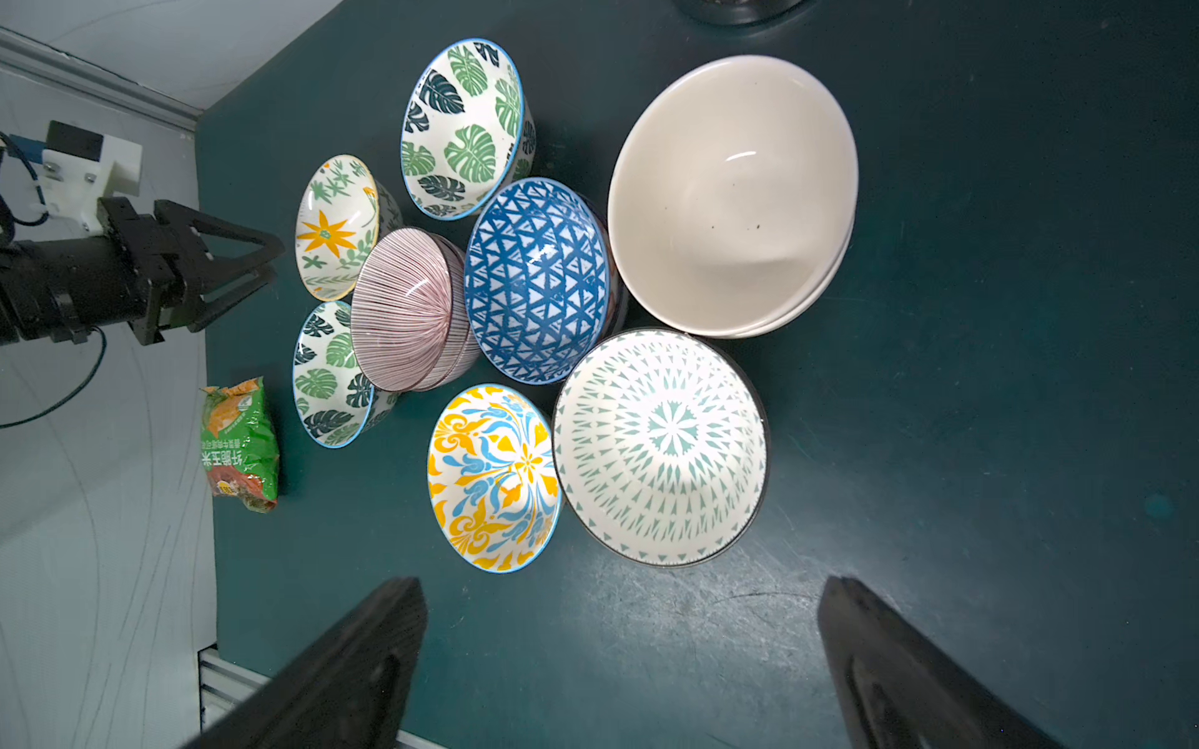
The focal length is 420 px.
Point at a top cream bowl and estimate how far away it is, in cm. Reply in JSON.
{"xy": [734, 178], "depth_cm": 24.0}
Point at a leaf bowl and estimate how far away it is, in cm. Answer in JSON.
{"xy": [347, 214], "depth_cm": 42.5}
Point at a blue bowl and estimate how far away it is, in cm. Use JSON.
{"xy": [539, 271], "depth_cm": 31.3}
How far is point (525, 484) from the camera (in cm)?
33.3
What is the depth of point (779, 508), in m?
0.263
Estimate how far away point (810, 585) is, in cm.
25.4
